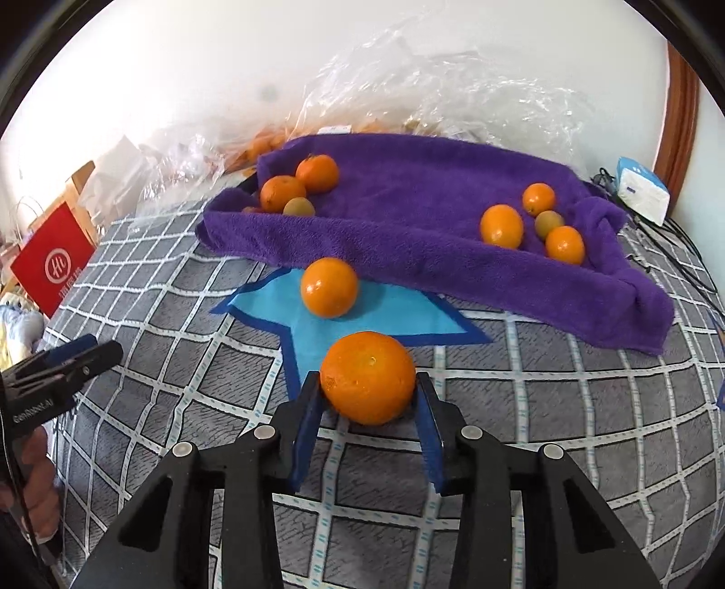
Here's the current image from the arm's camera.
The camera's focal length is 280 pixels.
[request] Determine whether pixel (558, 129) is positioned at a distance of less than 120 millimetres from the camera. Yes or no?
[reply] no
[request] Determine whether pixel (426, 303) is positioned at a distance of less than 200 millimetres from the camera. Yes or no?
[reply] yes
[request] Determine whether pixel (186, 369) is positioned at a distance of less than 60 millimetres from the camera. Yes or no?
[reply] no
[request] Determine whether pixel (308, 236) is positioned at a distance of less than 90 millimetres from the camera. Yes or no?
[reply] no
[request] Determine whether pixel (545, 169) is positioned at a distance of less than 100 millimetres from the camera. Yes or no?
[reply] no
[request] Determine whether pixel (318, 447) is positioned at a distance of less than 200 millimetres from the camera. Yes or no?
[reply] yes
